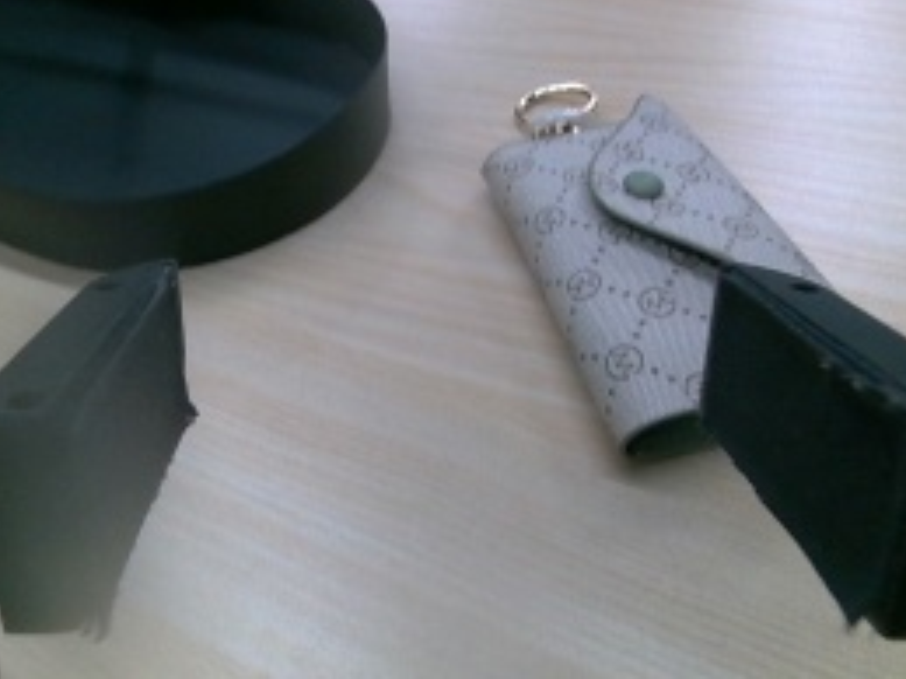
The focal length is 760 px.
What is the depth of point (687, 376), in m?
0.17
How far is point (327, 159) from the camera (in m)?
0.23
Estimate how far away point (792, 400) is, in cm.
7.9
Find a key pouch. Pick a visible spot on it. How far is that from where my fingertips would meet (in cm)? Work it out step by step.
Where the fingertips would meet: pixel (436, 302), depth ≈ 11.2 cm
Key pouch: pixel (631, 215), depth ≈ 19.4 cm
Forward = object depth - fingertip depth = 19.4 - 11.2 = 8.2 cm
Right of the fingertips ≈ 5.6 cm
Down from the fingertips ≈ -1.7 cm
Total distance = sqrt(forward^2 + right^2 + down^2) = sqrt(8.2^2 + 5.6^2 + (-1.7)^2) = 10.1 cm
